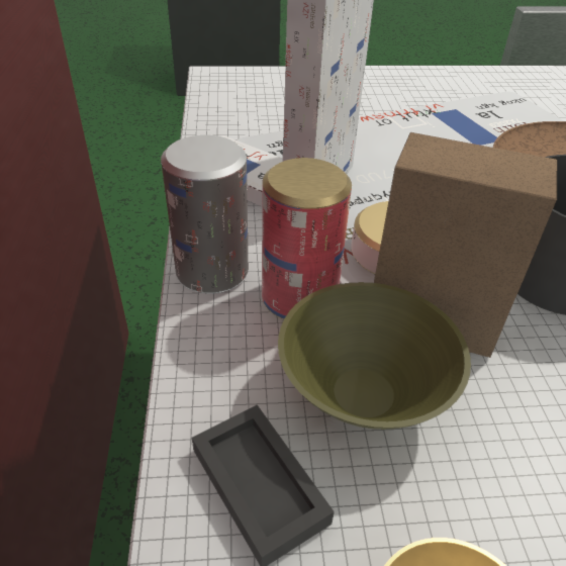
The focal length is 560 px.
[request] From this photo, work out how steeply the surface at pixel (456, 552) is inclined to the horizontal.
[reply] 74 degrees
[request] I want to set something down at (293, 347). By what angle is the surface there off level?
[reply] 57 degrees
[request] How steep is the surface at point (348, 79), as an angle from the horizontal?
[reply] 90 degrees
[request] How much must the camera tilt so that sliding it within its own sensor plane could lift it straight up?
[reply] 42 degrees
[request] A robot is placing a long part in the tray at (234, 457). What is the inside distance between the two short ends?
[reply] 7.4 cm
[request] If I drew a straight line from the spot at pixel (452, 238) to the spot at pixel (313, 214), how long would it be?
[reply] 9.7 cm
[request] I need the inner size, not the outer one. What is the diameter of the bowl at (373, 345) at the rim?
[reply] 12.1 cm
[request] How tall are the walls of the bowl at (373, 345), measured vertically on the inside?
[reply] 5.2 cm
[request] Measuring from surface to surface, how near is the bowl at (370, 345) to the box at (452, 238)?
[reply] 0.5 cm
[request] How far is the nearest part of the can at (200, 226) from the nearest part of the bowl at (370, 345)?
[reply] 8.6 cm
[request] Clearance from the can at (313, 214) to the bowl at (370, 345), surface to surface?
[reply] 1.4 cm
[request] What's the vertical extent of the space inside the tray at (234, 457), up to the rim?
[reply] 0.8 cm
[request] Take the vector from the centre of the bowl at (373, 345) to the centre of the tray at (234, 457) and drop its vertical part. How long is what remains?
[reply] 10.5 cm
